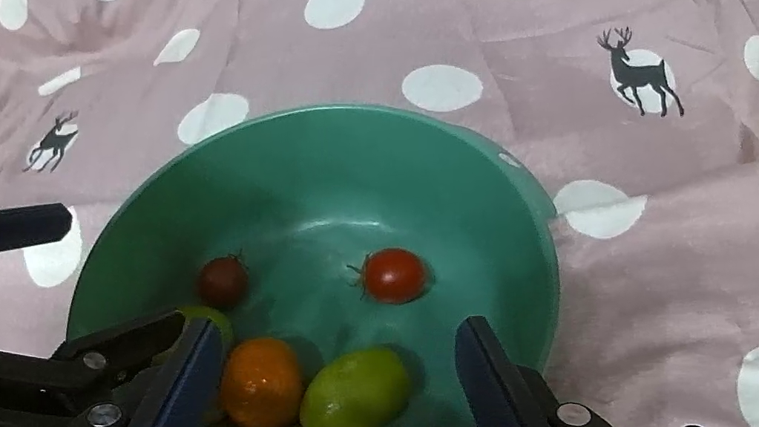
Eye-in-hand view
When the dark tomato @ (221, 281) is dragged toward the photo's centre, which side of it leads, left or right?
=> right
Facing the same way as the lens, would the dark tomato @ (221, 281) be off to your right or left?
=> left
